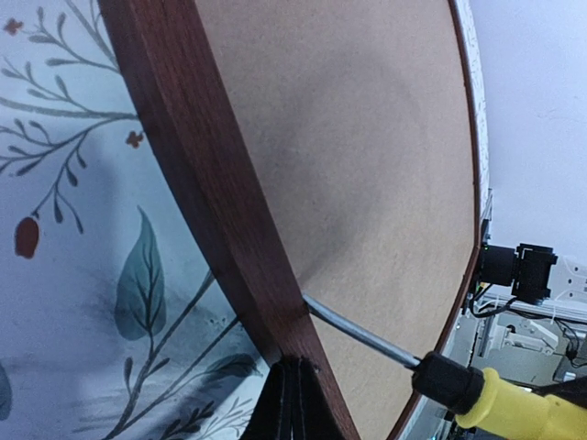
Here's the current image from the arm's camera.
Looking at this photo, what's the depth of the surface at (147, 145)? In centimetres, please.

The surface at (147, 145) sits about 7 cm away.

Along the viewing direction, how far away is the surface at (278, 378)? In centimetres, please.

It's about 8 cm away.

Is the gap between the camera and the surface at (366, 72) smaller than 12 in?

Yes

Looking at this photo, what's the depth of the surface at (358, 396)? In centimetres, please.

Roughly 15 cm.

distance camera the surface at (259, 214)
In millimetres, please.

About 76 mm.

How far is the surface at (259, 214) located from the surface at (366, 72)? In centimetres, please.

Roughly 9 cm in a straight line.

